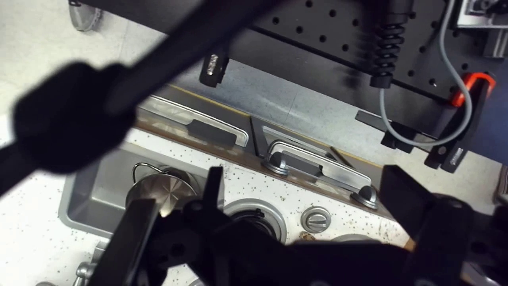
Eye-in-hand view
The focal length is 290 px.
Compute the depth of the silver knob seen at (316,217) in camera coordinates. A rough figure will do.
53 centimeters.
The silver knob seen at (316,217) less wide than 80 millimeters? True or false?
true
